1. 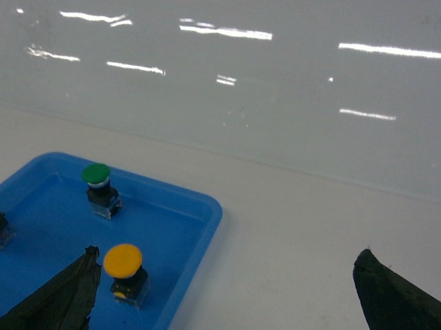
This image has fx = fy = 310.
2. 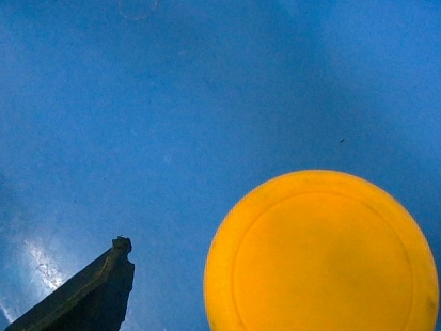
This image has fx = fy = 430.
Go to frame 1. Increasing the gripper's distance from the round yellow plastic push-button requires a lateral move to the right.
